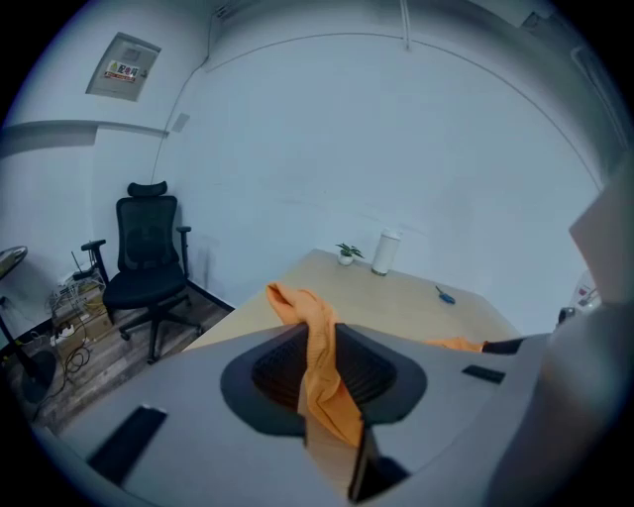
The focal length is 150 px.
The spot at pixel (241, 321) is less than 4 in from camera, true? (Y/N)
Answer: N
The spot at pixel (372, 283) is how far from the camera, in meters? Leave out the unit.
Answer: 0.514
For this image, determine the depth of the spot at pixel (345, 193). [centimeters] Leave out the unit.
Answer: 66.7
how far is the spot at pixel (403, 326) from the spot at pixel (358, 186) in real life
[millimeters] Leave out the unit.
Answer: 586
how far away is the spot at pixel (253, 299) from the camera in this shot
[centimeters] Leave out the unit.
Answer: 31.3
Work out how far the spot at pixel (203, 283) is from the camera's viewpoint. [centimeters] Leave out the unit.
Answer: 116.3
